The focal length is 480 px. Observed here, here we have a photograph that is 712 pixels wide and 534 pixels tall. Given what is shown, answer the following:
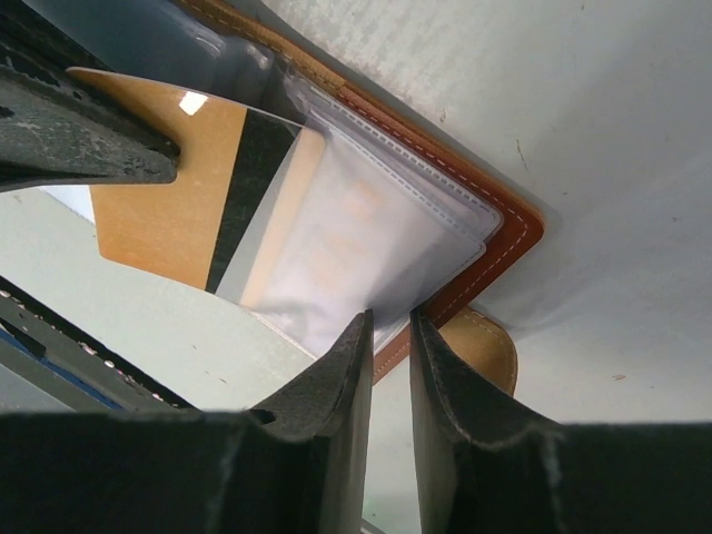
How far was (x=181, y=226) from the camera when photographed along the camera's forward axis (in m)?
0.143

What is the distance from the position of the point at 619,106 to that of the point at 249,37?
79mm

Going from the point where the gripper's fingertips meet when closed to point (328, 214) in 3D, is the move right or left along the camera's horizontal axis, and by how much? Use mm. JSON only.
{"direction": "left", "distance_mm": 18}

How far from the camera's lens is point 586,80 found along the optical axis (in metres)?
0.087

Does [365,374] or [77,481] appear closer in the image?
[77,481]

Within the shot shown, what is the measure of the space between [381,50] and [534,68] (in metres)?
0.032

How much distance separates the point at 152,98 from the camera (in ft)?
0.353

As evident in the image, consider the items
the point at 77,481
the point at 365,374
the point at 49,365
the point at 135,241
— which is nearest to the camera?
the point at 77,481

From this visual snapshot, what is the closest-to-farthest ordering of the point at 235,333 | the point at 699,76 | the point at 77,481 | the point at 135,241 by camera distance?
the point at 77,481
the point at 699,76
the point at 135,241
the point at 235,333

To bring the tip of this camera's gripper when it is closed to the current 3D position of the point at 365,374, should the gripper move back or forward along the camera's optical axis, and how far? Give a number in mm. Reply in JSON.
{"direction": "back", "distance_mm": 39}

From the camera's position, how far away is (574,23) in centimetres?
8.2

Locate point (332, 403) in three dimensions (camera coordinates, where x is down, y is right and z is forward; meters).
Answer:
(0.023, -0.004, 0.080)

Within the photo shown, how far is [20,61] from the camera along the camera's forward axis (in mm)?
89

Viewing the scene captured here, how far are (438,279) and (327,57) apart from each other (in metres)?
0.061

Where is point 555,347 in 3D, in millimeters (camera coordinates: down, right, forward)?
(24, 59, 137)

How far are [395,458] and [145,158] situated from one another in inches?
7.03

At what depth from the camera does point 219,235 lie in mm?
144

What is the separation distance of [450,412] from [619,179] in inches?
2.47

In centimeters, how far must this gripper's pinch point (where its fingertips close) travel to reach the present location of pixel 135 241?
8.1

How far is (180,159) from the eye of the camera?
0.122 metres

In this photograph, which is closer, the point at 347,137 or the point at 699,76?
the point at 699,76

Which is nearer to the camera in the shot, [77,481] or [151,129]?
[77,481]

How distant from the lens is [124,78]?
0.336 ft

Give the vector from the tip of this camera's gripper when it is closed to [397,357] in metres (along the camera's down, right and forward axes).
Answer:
(0.015, 0.004, 0.017)

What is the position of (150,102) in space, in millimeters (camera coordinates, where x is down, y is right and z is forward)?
(-36, -45, 109)

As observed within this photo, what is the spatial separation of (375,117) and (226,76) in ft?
0.115

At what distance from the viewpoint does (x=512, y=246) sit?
0.377 ft
